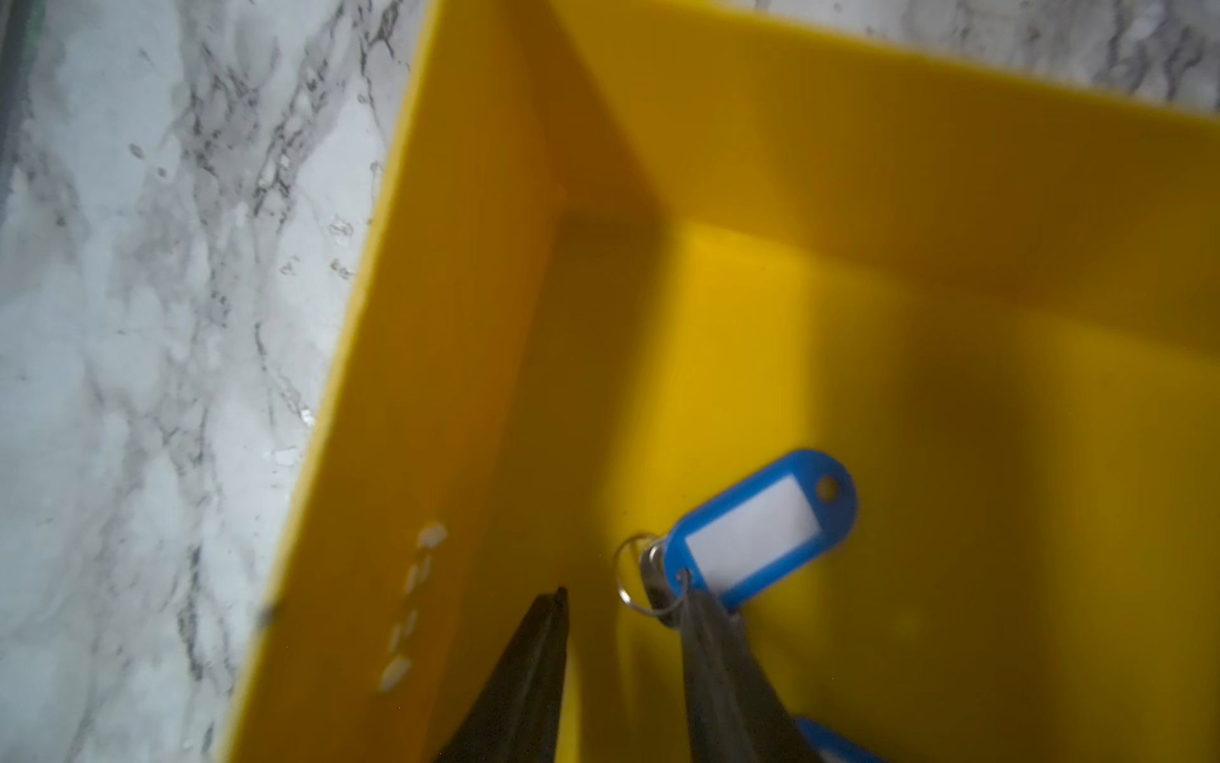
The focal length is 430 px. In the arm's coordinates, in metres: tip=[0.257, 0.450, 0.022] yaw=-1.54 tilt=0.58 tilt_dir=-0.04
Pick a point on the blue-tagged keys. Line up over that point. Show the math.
Blue-tagged keys: at (760, 528)
Where the gripper would land: (614, 605)
Gap right in the image ≈ 0.036 m
Gap up in the image ≈ 0.018 m
Image right, in the arm's axes = (cos(yaw), sin(yaw)) = (cos(-1.54), sin(-1.54)) = (0.031, -1.000)
Image up, in the arm's axes = (-sin(yaw), cos(yaw)) = (1.000, 0.031)
Move = gap right * image right + gap up * image up = 0.036 * (0.031, -1.000) + 0.018 * (1.000, 0.031) = (0.019, -0.035) m
New position = tip + move = (0.257, 0.450) + (0.019, -0.035) = (0.276, 0.415) m
Distance to move = sqrt(0.019^2 + (-0.035)^2) = 0.040 m
Already lined up (within 0.02 m)? 0.040 >= 0.02, so no
